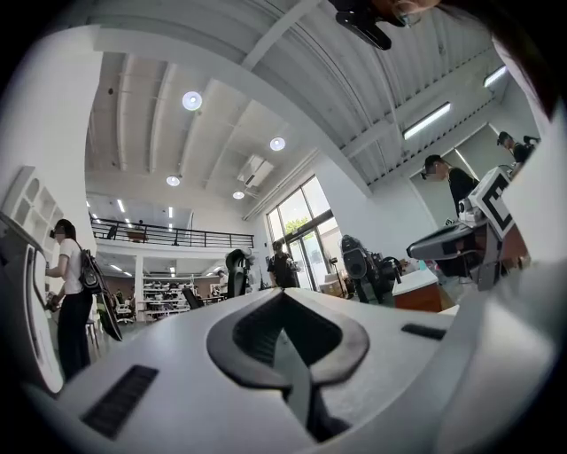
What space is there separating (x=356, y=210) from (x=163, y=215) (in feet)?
26.139

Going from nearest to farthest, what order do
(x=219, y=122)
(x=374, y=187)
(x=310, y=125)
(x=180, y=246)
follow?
(x=310, y=125)
(x=374, y=187)
(x=219, y=122)
(x=180, y=246)

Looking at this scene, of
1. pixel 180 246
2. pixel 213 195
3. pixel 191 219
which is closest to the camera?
pixel 180 246

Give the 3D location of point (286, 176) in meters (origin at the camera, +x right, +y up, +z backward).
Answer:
(0.222, 2.021, -5.417)

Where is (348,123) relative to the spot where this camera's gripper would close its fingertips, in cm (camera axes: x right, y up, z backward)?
(99.8, 156.7, -147.2)

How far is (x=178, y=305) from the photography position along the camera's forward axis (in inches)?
157.57

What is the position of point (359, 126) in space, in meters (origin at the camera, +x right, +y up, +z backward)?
(1.221, 1.545, -1.627)

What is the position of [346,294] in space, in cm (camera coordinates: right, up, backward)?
(179.1, -192.1, -317.8)

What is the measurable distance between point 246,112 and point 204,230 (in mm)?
5205

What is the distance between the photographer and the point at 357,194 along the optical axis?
11.848 ft

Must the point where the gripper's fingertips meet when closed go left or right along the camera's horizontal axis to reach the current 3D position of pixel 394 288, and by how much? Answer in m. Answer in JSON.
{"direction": "right", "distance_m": 1.046}

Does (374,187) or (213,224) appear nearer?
(374,187)

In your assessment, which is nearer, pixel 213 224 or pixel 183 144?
pixel 183 144

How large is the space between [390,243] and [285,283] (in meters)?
2.865

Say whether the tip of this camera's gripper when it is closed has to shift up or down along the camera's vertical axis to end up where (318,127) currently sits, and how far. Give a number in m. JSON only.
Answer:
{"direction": "up", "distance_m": 1.226}

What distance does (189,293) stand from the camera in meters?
1.651

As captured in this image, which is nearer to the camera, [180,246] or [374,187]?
[374,187]

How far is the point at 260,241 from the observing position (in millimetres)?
6986

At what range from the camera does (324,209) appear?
4.744 m

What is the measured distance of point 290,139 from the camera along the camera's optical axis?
4933 millimetres

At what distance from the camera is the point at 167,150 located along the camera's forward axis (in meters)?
3.910

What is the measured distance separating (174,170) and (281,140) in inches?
191.78

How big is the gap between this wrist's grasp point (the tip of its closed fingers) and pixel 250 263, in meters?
0.982

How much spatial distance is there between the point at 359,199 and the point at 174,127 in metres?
6.678

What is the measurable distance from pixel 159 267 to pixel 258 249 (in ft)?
15.619

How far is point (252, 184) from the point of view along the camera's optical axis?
5960mm

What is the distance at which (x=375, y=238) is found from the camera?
3.144 metres
